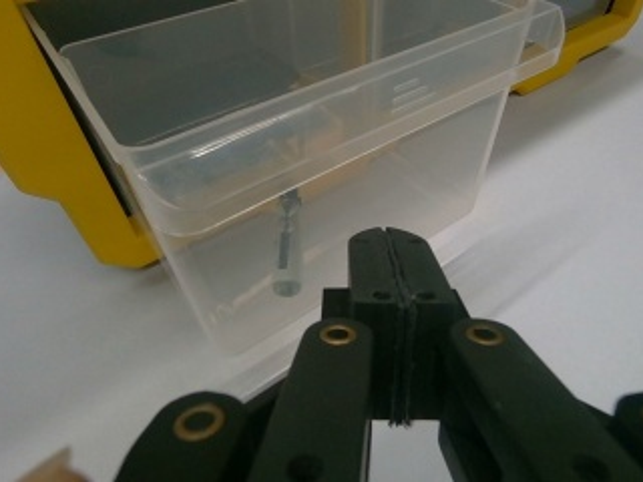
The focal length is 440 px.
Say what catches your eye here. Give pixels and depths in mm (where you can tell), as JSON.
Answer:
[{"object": "drawer", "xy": [314, 159], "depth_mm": 90}, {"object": "small metal screw", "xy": [286, 250]}]

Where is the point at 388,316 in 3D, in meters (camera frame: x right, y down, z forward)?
(0.012, 0.013, 0.077)

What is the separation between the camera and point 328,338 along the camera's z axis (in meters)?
0.070

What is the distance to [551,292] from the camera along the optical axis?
17.4cm

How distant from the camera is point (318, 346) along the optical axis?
0.068 m

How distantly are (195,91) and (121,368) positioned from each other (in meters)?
0.106

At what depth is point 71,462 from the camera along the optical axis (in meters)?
0.138

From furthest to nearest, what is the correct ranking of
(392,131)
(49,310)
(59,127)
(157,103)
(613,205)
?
(613,205) > (49,310) > (157,103) > (59,127) > (392,131)

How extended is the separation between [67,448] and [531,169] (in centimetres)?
23.8

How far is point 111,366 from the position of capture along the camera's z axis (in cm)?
16.2

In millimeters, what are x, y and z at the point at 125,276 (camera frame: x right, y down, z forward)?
(-85, 15, 192)

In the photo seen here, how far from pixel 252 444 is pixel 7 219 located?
225 mm

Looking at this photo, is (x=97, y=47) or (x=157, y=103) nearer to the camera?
(x=97, y=47)

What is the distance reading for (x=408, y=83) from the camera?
3.81 inches

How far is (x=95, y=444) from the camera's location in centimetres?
14.2

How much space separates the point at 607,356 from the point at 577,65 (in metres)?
0.246

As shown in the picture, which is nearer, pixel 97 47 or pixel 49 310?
pixel 97 47

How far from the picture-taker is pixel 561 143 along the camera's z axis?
0.245 meters
